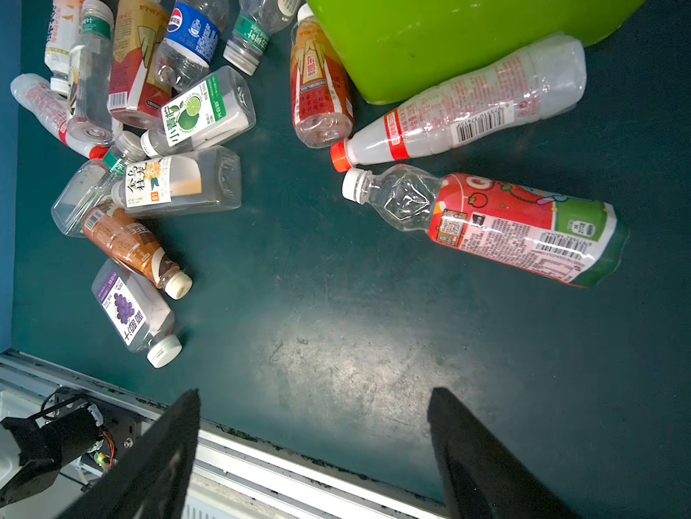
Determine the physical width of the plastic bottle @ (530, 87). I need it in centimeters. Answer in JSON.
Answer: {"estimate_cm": 5.1}
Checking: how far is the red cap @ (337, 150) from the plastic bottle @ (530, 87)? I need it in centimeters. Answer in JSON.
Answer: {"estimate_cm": 16.1}
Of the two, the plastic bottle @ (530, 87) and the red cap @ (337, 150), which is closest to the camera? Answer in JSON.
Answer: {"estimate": "plastic bottle"}
